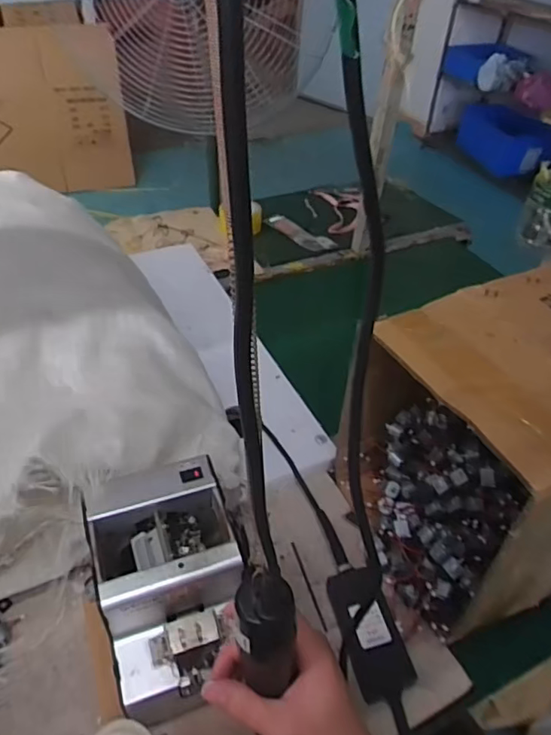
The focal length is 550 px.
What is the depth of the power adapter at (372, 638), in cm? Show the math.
Edges: (343, 569), (393, 695)
True span ≈ 14.1 cm
Span in pixels = √((393 − 343)² + (695 − 569)²) = 136 px
Distance = focal length × true span ÷ span in pixels = 550 × 14.1 ÷ 136 = 57.0 cm
